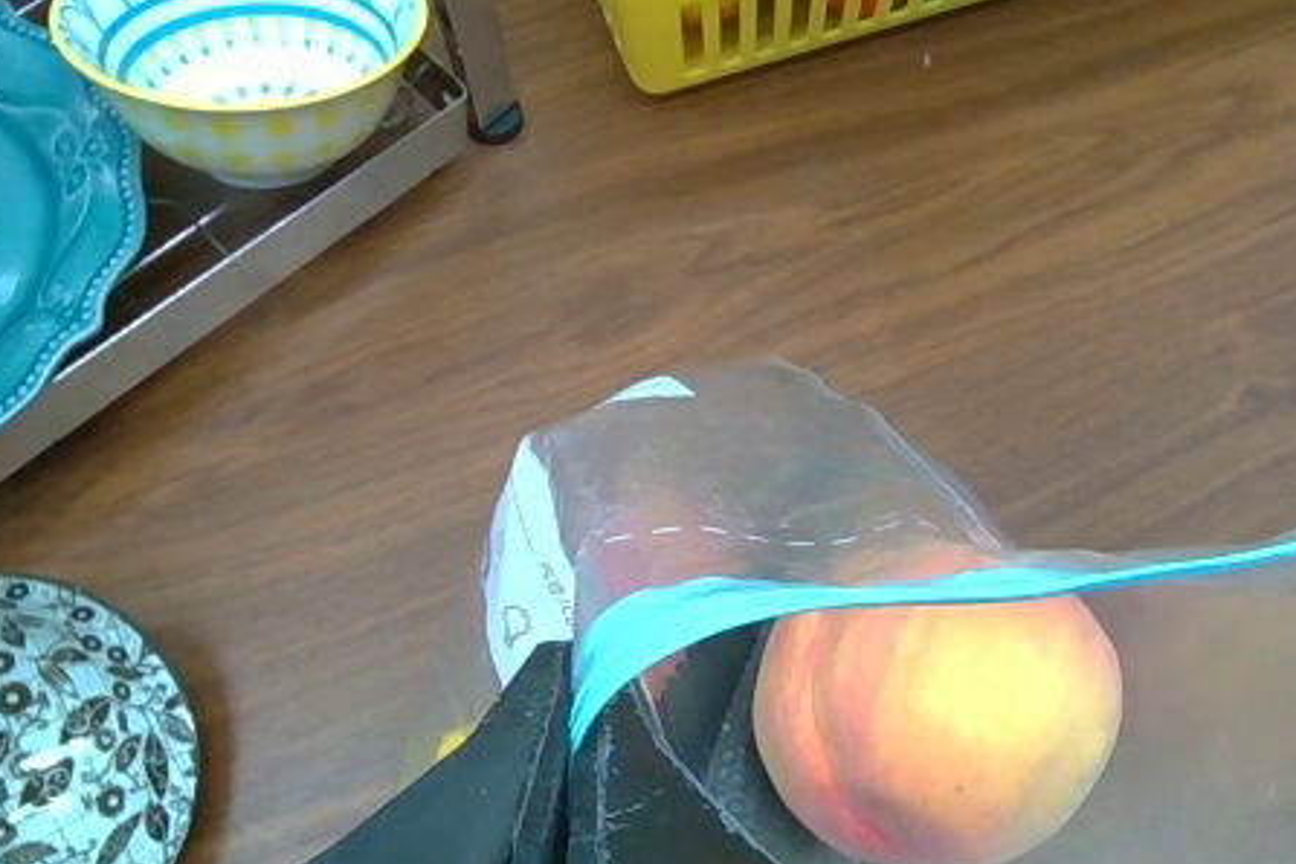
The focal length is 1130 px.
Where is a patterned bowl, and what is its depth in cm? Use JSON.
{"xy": [253, 47], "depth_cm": 42.3}
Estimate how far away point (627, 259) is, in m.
0.434
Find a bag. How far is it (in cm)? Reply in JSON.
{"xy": [1271, 743], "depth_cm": 36.1}
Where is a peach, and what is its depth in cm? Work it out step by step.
Pixel: (935, 740)
Opposite edges: (762, 750), (1118, 729)
Apparent size = √((1118 − 762)² + (750 − 729)²) = 357 px
Real size ≈ 7.6 cm
Distance = focal length × real size / apparent size = 1130 × 7.6 / 357 = 24.1 cm
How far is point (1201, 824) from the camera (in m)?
0.354
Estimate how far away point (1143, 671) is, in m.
0.370
